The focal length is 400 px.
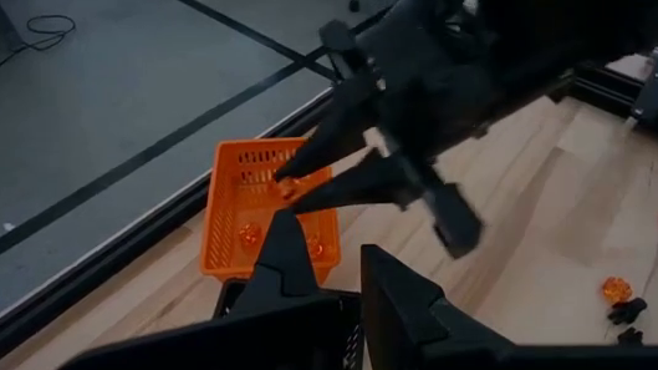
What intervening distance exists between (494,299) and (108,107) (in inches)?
79.26

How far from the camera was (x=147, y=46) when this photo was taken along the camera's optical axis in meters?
2.282

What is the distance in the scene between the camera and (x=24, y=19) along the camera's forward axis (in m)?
2.456

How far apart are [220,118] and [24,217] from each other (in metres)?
0.845

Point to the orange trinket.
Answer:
[290,188]

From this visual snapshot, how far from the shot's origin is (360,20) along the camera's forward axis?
2.543 m

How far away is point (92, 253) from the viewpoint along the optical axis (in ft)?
1.240

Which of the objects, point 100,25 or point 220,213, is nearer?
point 220,213

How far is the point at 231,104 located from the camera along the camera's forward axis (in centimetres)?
195.2

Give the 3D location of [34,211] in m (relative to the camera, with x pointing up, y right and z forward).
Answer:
(-0.098, -1.097, 1.510)

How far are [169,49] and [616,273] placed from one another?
7.776 ft

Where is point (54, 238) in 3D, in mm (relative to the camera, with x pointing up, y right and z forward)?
(-190, -969, 1428)

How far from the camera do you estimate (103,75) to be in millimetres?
2089

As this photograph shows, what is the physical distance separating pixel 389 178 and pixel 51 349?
317 millimetres

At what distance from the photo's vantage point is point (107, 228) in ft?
4.777

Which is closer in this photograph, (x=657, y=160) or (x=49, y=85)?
(x=657, y=160)

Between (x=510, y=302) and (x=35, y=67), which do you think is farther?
(x=35, y=67)

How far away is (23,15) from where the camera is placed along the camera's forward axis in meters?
2.479
